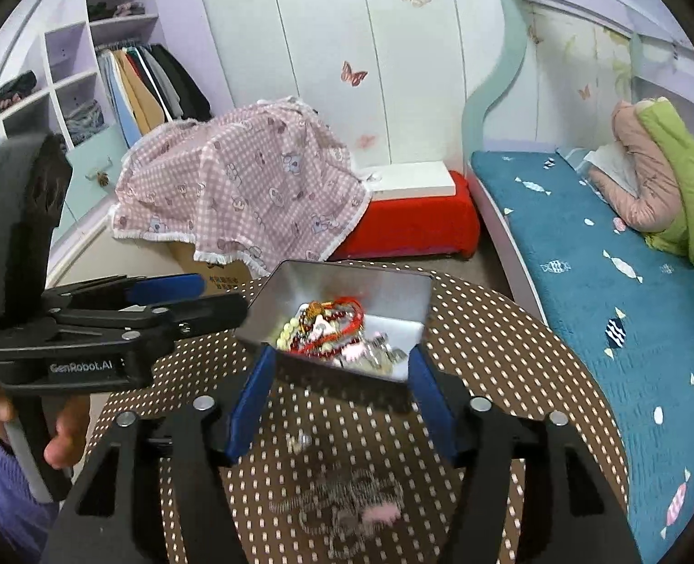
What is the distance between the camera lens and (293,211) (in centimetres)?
102.6

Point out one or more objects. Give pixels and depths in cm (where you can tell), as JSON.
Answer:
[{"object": "silver metal tin", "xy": [387, 281], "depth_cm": 23.5}, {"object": "round brown polka-dot table", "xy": [500, 359], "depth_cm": 21.5}, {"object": "silver chain necklace", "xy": [341, 515]}, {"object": "wardrobe", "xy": [127, 89]}, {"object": "small earring", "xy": [298, 442], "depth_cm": 19.8}]

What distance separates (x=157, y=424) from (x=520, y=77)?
5.089 feet

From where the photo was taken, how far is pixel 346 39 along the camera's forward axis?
0.906 metres

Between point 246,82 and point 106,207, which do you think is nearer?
point 106,207

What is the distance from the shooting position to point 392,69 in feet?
3.258

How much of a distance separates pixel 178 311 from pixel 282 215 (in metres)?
0.896

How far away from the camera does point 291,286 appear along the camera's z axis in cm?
27.6

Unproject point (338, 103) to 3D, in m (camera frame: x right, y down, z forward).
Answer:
(-0.037, -0.845, 1.143)

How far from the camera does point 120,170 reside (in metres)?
0.733

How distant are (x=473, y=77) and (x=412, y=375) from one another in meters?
1.397

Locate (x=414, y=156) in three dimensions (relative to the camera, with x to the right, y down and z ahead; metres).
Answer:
(0.342, -0.629, 1.288)

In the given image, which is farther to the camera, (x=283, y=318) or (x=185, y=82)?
(x=185, y=82)

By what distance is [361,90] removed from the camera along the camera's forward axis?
3.571ft

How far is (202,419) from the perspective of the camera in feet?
0.214

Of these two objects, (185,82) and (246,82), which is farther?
(246,82)

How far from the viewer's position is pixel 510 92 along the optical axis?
937mm

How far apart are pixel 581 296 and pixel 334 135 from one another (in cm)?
104.4
